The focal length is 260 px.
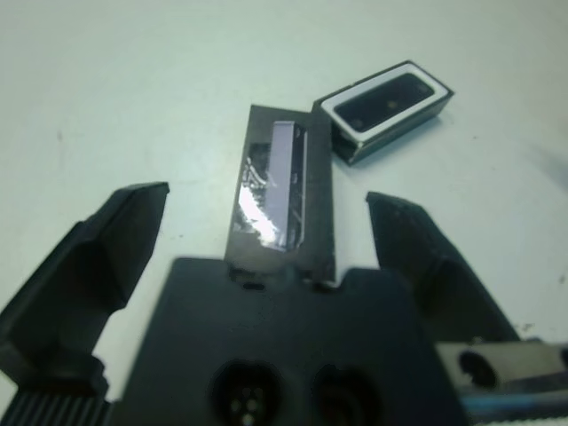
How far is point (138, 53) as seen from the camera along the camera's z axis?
0.724ft

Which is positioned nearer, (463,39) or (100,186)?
(100,186)

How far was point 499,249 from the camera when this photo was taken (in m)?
0.162

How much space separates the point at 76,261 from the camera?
66 millimetres

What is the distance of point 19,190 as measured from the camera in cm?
15.5

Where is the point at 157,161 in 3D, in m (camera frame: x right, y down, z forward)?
(-0.073, -0.034, 0.172)

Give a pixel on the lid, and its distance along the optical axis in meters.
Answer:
(281, 191), 0.141 meters

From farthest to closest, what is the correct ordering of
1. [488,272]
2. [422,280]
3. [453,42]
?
[453,42] → [488,272] → [422,280]

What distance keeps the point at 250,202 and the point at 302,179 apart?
3.2cm

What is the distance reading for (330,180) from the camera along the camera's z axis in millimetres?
147

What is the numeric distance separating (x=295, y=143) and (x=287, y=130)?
0.035ft

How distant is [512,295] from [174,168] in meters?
0.219

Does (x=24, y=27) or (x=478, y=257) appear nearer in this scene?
(x=478, y=257)

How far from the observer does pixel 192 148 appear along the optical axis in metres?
0.180

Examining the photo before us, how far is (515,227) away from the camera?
0.561ft

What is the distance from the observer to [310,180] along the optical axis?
14.6cm

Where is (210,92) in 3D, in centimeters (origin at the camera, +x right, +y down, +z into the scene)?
(-4.5, -9.6, 20.6)

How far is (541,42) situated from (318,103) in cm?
34.3
